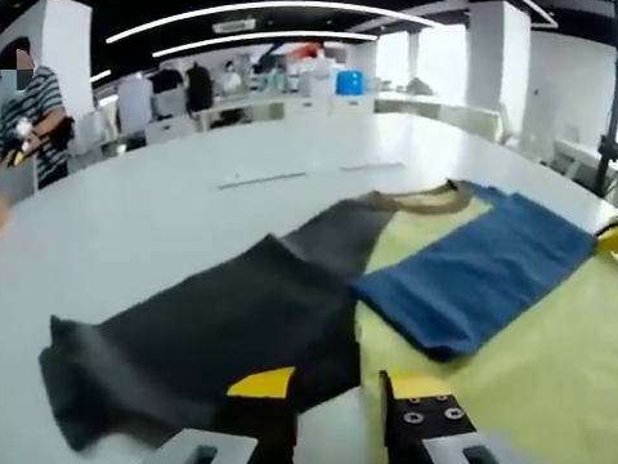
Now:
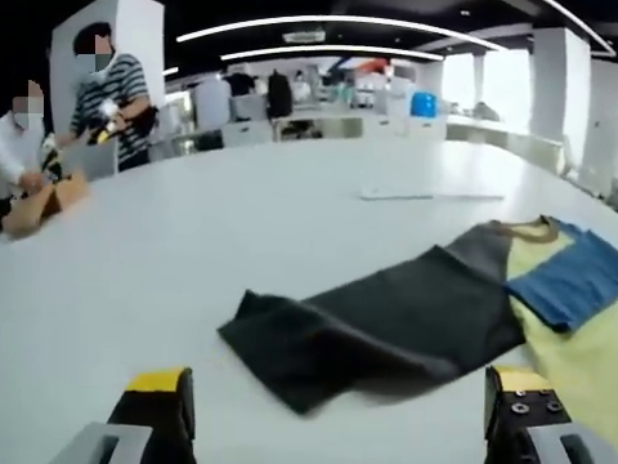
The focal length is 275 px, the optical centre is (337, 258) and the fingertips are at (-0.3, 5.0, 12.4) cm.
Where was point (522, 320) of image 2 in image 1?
[360, 348]
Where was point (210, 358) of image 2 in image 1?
[33, 390]
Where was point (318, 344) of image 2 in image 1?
[74, 380]
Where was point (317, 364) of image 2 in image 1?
[75, 400]
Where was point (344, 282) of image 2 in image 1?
[147, 297]
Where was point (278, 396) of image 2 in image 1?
[62, 433]
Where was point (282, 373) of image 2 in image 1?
[59, 408]
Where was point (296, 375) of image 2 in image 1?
[68, 411]
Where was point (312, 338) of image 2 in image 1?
[73, 371]
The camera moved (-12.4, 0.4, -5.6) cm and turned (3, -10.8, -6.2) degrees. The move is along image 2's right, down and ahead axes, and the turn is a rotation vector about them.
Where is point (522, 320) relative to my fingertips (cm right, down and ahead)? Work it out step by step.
In image 1: (360, 348)
Lens distortion: too large to triangulate
Depth by eye ≈ 19.4 cm
Right of the camera ≈ 16.0 cm
Down from the camera ≈ 5.4 cm
Offset = (right, down, depth) − fingertips = (16.0, 5.4, 19.4) − (-0.3, 5.0, 12.4) = (16.3, 0.4, 7.0) cm
Between the fingers? no
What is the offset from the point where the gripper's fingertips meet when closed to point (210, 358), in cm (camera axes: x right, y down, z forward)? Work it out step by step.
In image 1: (33, 390)
Lens distortion: too large to triangulate
Depth by eye ≈ 18.2 cm
Right of the camera ≈ -9.6 cm
Down from the camera ≈ 7.6 cm
Offset = (right, down, depth) − fingertips = (-9.6, 7.6, 18.2) − (-0.3, 5.0, 12.4) = (-9.3, 2.6, 5.8) cm
Between the fingers? no
